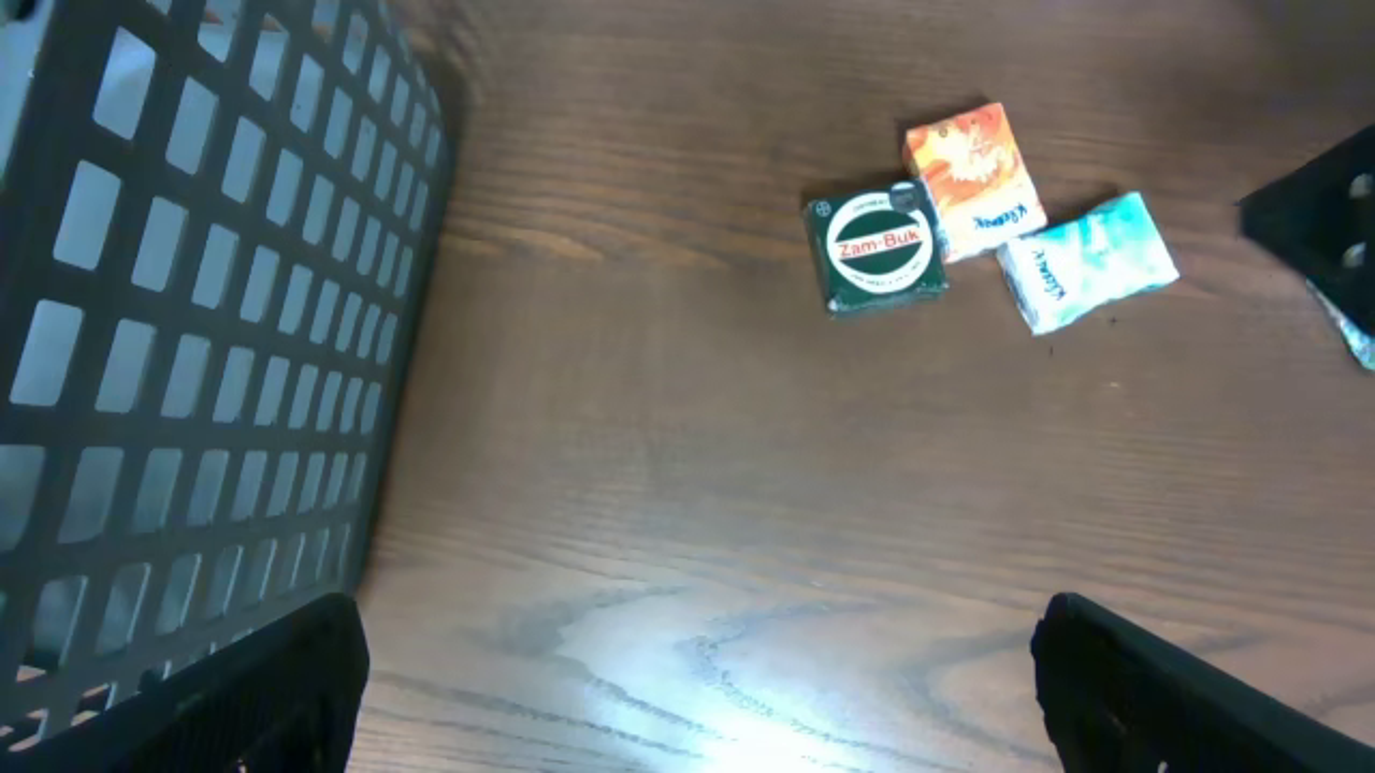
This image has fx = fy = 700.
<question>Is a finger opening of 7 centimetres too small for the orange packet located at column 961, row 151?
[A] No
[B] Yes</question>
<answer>[A]</answer>
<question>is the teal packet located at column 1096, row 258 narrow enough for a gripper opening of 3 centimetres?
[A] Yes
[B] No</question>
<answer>[B]</answer>
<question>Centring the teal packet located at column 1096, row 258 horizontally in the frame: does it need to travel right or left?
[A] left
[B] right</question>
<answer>[A]</answer>
